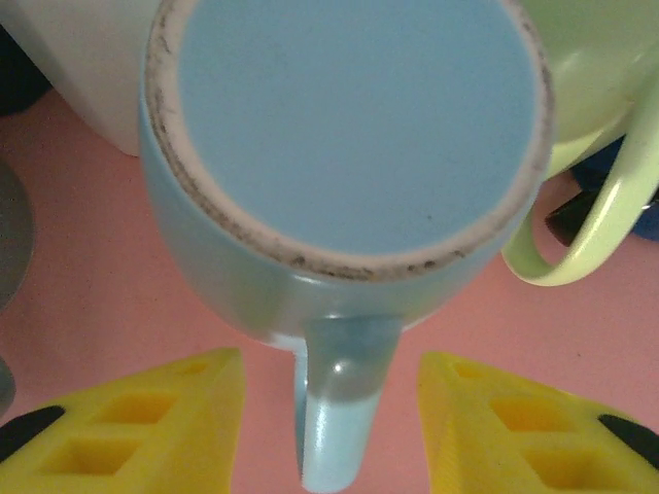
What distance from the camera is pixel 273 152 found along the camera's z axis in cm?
5.1

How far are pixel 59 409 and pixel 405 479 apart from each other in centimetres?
12.1

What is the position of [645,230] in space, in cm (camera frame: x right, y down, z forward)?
(13.0, -0.6, 16.3)

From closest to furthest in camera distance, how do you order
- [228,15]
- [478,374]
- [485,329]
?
[228,15] → [478,374] → [485,329]

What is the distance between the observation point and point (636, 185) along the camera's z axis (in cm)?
9.7

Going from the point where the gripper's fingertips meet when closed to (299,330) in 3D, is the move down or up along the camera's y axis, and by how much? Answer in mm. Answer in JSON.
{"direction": "up", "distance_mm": 17}

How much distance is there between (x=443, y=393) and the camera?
0.255 feet

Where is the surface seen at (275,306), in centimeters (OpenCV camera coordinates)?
(-0.7, 0.9, 5.6)

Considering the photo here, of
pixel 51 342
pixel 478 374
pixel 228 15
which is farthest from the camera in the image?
pixel 51 342

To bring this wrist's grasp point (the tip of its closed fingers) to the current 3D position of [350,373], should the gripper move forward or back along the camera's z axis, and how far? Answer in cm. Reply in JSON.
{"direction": "back", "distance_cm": 3.6}

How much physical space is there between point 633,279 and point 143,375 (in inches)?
7.52

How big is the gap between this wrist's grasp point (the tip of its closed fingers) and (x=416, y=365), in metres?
0.067

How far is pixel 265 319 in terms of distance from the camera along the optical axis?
62 mm

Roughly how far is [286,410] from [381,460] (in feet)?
0.127

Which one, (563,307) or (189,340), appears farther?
(563,307)

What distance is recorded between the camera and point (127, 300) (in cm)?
14.2

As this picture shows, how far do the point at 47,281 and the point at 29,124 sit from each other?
60mm

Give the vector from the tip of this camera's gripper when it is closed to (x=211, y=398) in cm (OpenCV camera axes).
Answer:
(-2.2, -0.2, -2.2)

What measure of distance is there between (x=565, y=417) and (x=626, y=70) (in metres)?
0.072

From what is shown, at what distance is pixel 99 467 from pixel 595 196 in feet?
0.570

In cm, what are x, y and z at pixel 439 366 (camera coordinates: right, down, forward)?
(2.2, 2.5, 8.1)

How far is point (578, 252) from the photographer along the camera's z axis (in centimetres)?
11.4

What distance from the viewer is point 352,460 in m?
0.083

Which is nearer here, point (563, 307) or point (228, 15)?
point (228, 15)

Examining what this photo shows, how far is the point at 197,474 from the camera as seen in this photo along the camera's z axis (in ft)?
0.221

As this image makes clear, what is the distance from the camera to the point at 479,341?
157mm

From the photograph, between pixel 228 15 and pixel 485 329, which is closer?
pixel 228 15
